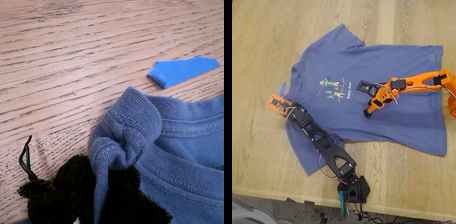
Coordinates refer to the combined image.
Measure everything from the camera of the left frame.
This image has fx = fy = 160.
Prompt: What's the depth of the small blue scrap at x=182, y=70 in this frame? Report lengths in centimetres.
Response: 11.6 cm

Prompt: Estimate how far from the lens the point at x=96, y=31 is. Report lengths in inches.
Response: 4.1 in

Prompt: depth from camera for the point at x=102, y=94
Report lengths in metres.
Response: 0.095 m

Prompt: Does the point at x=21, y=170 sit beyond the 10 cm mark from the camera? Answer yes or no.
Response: no

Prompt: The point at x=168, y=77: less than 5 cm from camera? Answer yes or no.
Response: no

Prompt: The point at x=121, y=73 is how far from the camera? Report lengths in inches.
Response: 4.0 in

